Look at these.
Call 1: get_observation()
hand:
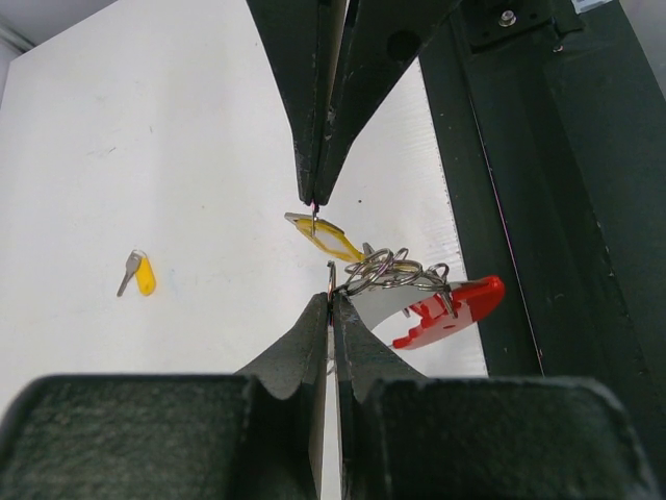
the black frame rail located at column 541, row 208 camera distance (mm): 314
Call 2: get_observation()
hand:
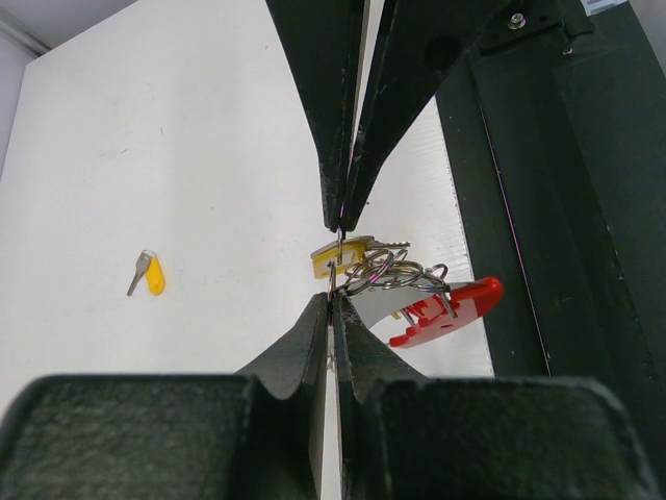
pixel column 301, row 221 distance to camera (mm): 405
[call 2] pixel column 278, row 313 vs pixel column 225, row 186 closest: pixel column 278, row 313
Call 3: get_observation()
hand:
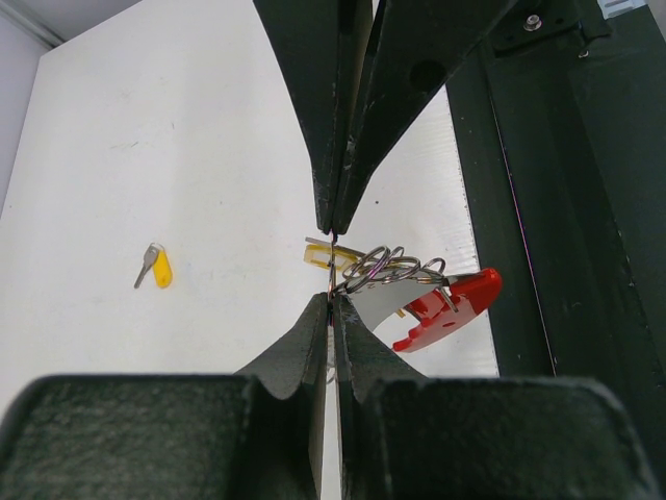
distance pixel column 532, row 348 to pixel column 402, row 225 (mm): 144
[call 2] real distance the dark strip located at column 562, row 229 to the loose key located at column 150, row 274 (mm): 416
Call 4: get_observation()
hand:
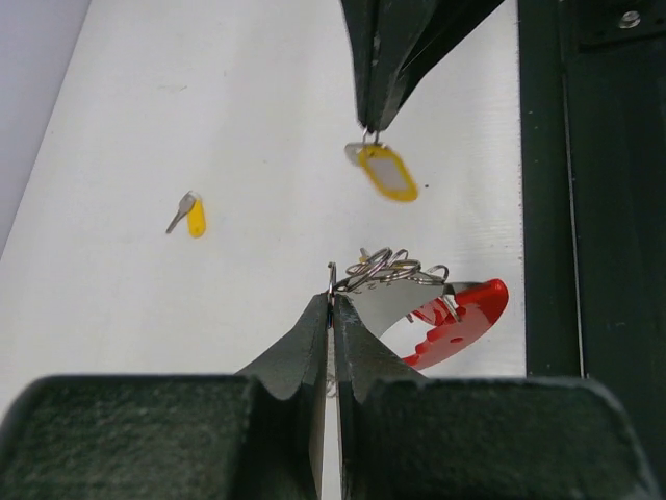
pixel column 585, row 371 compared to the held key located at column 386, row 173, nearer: held key located at column 386, row 173
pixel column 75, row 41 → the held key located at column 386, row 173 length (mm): 768
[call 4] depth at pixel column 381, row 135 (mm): 402
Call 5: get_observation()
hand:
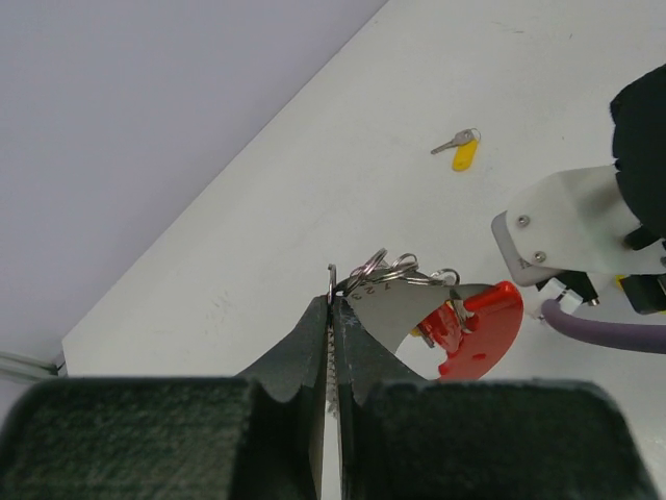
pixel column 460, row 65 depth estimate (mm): 553
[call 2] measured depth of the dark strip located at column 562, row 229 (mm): 305
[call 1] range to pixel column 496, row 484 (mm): 29
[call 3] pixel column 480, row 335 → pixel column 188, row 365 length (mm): 282
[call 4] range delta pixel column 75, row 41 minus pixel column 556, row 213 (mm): 377
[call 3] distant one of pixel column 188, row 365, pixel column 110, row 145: pixel column 110, row 145
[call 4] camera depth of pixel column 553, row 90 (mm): 350
